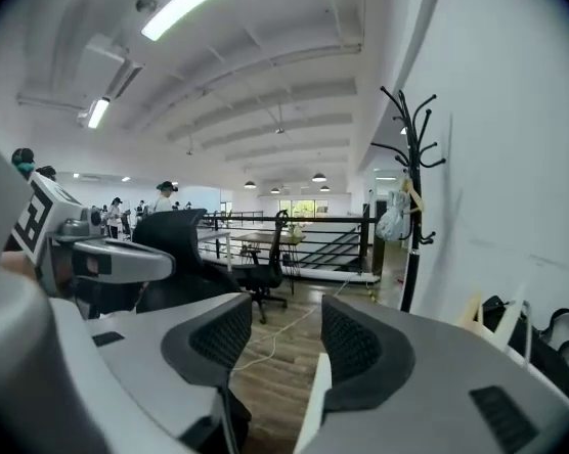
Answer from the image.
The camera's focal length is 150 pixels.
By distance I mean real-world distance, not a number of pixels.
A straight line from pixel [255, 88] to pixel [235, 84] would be 0.41 m long.
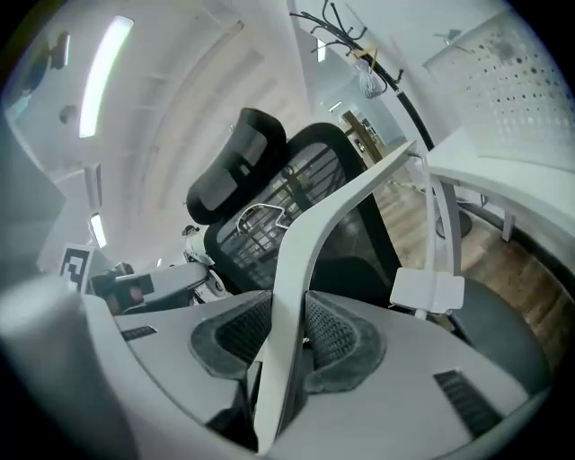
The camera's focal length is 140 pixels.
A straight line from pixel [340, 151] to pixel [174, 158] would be 4.48 m long.
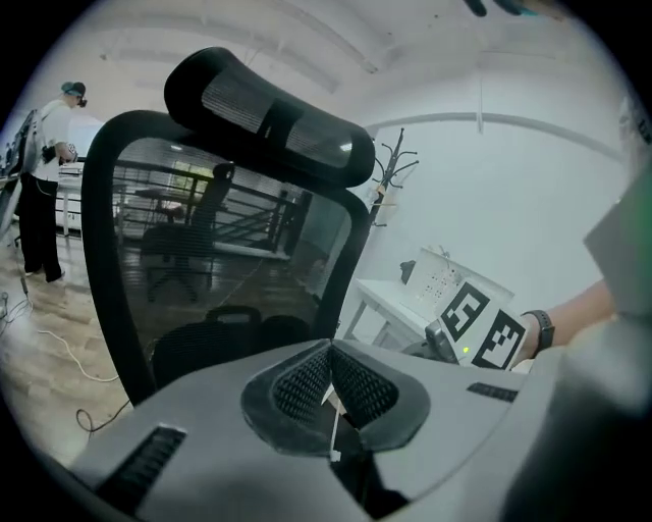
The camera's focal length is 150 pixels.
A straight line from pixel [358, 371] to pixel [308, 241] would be 0.23 m long.
